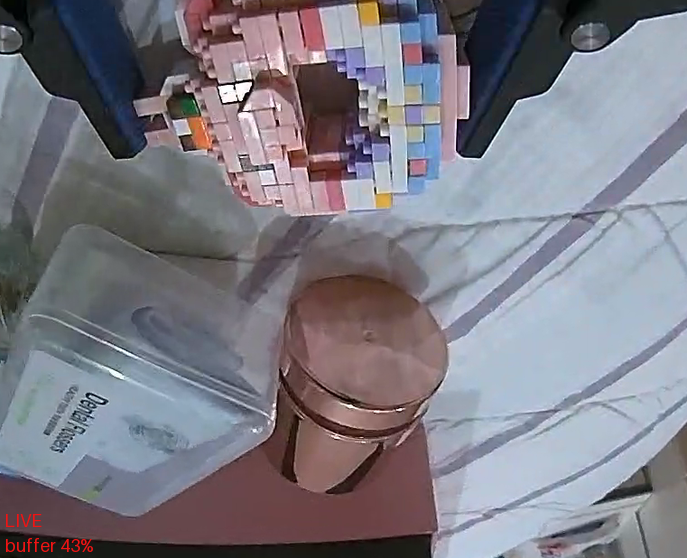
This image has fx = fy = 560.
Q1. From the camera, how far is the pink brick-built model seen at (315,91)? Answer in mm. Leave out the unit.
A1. 111

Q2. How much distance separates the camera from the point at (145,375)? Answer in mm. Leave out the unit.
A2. 100

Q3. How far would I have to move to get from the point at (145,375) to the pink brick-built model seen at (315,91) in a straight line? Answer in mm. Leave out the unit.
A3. 67

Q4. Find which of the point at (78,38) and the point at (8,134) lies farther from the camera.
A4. point at (8,134)

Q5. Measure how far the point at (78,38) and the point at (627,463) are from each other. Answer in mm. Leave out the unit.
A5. 286

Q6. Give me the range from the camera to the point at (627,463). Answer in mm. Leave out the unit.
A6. 247

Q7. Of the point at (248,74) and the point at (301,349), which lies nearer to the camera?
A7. point at (248,74)

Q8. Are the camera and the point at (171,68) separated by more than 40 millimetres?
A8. yes

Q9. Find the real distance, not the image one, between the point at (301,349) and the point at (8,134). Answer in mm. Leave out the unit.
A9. 93

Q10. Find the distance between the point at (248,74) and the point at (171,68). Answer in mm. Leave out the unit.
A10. 29

